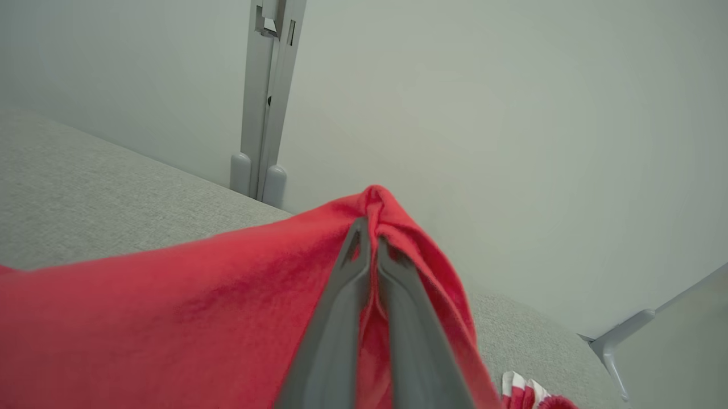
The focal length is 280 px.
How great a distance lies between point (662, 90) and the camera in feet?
1.315

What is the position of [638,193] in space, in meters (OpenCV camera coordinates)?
(0.495, -0.021, 0.493)

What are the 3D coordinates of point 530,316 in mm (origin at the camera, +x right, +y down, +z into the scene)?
(193, 130, 325)

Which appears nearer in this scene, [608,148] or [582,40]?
[582,40]

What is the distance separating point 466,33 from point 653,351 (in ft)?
2.921

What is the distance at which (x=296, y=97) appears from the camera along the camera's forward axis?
0.491m

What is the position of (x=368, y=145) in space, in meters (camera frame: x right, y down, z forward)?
(0.008, -0.110, 0.519)

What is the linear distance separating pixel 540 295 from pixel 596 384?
1.444ft

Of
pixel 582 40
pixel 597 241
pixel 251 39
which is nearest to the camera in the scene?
pixel 582 40

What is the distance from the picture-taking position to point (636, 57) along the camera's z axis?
384mm

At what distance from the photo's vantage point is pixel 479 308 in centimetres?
29.7

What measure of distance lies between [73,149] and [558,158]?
2.173 ft

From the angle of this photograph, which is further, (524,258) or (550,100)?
(524,258)

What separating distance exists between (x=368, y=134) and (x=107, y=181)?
0.370 meters

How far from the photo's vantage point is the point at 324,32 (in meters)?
0.427

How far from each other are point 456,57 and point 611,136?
0.287 metres

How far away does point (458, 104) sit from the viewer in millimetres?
458

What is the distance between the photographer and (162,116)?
0.542 metres

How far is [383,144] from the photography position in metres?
0.513

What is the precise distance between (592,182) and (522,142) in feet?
0.510

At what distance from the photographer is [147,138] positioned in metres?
0.575

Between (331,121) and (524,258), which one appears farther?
(524,258)

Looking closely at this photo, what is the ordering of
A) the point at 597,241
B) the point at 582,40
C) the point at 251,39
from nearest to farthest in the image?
1. the point at 582,40
2. the point at 251,39
3. the point at 597,241
